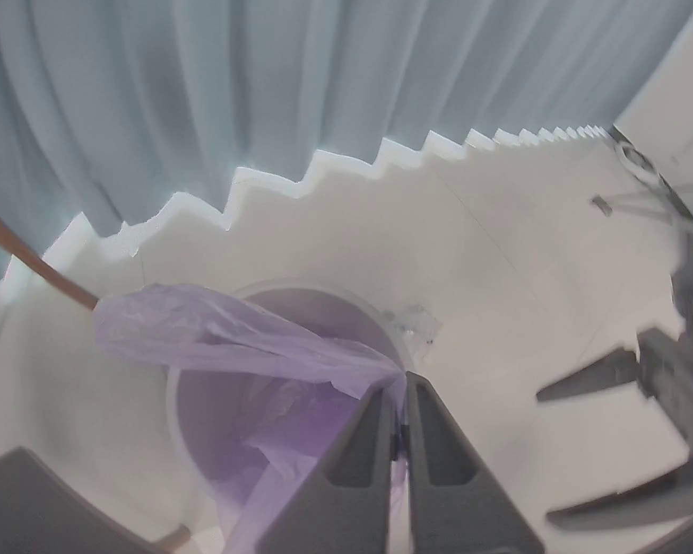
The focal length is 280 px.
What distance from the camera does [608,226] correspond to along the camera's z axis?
0.796 meters

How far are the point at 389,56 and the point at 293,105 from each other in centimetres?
21.2

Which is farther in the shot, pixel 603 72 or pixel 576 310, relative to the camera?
pixel 603 72

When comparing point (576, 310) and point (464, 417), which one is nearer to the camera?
point (464, 417)

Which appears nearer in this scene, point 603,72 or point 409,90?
point 409,90

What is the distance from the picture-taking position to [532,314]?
0.572 metres

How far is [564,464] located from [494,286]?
0.440m

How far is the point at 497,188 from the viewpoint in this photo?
761 mm

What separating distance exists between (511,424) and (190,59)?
80.6 centimetres

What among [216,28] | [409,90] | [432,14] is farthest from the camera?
[409,90]

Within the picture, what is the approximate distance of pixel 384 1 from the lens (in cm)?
33.2

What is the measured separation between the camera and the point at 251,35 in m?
0.336

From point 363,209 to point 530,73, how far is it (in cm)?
72.4

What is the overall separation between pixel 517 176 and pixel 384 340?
897 mm

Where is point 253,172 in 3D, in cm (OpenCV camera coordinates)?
(-22.6, -24.1, 61.7)

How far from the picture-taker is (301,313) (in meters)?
0.300

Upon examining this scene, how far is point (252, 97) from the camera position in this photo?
0.440 m

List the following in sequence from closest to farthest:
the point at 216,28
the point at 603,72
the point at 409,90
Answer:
the point at 216,28 → the point at 409,90 → the point at 603,72

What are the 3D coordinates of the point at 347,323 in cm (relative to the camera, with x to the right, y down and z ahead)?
(0.1, 4.8, 28.6)

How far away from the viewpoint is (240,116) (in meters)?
0.480

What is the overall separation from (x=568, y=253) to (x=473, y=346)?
1.670ft

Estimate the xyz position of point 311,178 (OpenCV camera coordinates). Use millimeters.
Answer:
(-93, -243, 660)

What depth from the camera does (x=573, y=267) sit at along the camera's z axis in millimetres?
660
